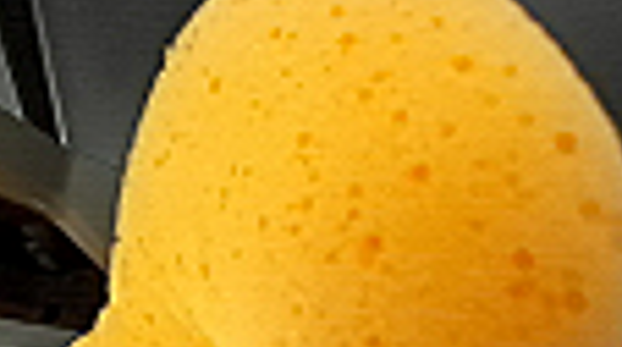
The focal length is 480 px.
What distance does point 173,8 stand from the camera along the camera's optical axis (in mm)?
349

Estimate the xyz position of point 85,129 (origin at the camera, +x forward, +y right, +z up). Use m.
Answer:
(0.384, -0.188, 0.037)

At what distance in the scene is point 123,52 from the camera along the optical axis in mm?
366

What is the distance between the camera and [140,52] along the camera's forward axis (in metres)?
0.362

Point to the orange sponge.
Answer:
(382,201)

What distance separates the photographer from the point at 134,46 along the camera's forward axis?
14.28 inches

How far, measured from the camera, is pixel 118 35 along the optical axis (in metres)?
0.367

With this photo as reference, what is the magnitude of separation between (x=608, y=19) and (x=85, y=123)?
0.354 metres

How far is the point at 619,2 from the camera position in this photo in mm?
257

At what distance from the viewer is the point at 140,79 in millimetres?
363

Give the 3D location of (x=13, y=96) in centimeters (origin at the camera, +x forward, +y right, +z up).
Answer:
(36.3, -23.7, 6.2)

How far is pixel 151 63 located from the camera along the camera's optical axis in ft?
1.172
